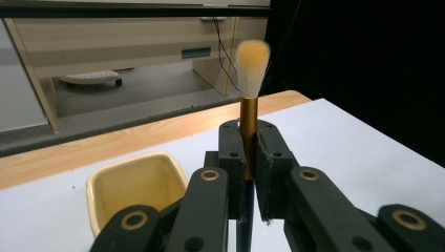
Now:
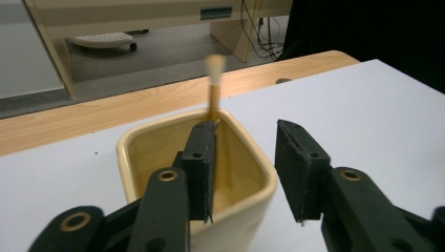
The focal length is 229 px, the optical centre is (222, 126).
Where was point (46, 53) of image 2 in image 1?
[32, 91]
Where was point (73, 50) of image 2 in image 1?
[59, 87]
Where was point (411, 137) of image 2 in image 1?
[342, 165]
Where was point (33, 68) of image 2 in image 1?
[17, 106]
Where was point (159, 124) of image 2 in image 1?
[119, 165]
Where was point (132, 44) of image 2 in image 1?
[118, 80]
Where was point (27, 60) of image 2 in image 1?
[13, 98]
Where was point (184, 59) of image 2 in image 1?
[167, 93]
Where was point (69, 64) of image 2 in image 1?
[55, 100]
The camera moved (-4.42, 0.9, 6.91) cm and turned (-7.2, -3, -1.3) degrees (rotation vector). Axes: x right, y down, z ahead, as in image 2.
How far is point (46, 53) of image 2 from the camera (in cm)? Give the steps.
Same point in image 1: (32, 91)
Lens distortion: small
With the camera's turn undone = (32, 91) rotated by (7.2, 3, 1.3) degrees = (48, 59)
Shift in y = 59 - 53 = 6 px, too small to triangulate
Depth by eye: about 105.2 cm
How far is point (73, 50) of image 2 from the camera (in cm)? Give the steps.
Same point in image 1: (59, 87)
Lens distortion: small
With the camera's turn undone = (59, 87) rotated by (7.2, 3, 1.3) degrees = (73, 55)
Shift in y = 55 - 50 = 5 px, too small to triangulate
Depth by eye: about 158.6 cm
